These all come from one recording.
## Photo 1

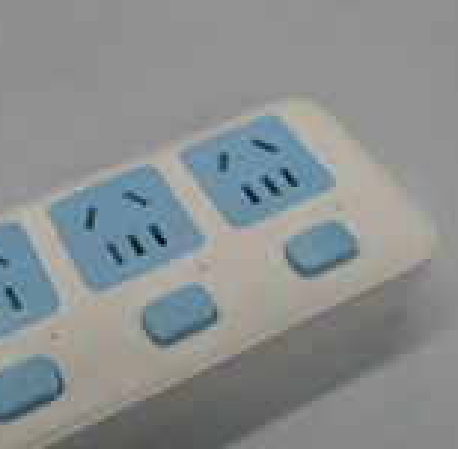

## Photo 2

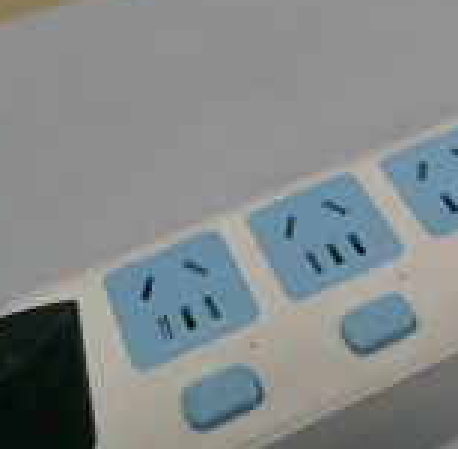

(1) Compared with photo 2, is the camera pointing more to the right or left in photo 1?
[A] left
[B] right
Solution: [B] right
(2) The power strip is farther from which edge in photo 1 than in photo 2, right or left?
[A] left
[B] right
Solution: [B] right
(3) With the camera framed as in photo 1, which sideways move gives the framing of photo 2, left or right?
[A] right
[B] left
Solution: [B] left
